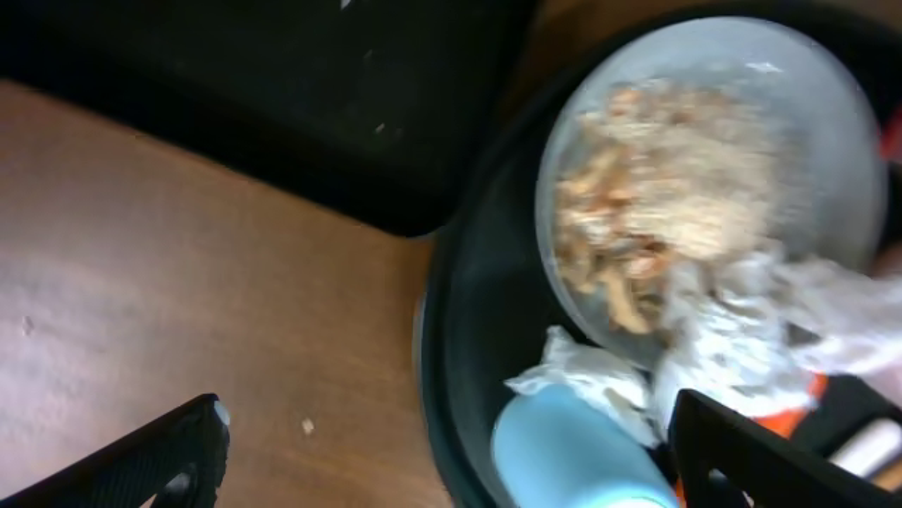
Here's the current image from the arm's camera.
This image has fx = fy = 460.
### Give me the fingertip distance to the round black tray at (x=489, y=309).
Approx. 0.159m.

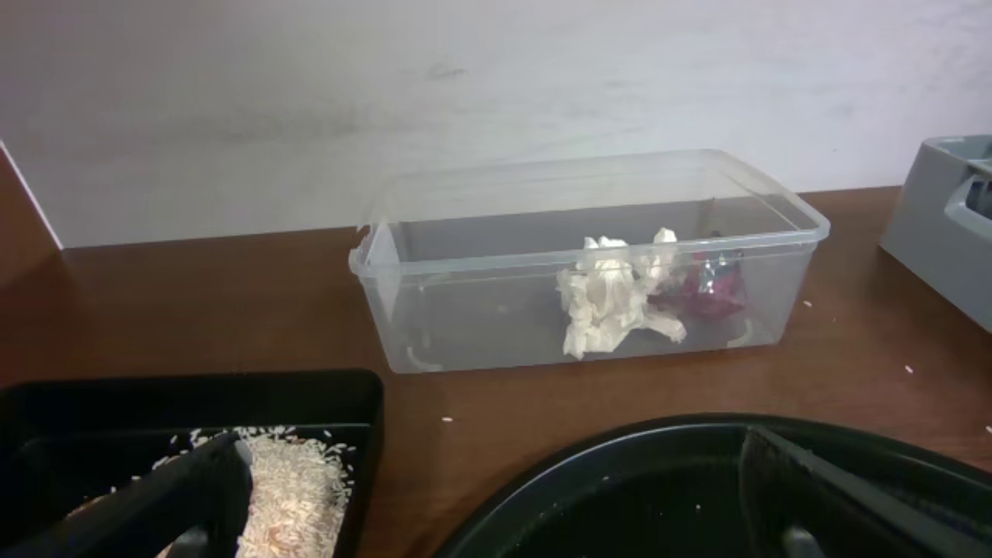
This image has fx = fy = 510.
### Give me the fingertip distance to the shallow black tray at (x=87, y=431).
Approx. 0.370m.

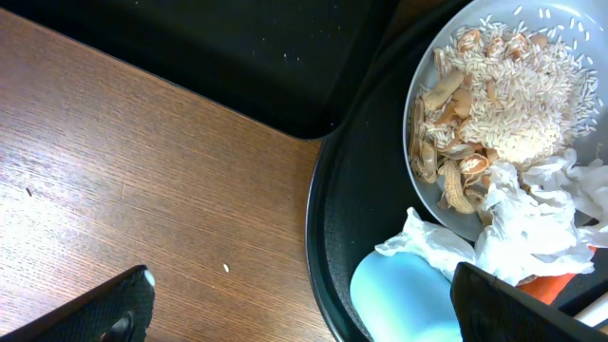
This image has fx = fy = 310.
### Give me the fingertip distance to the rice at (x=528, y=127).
Approx. 0.205m.

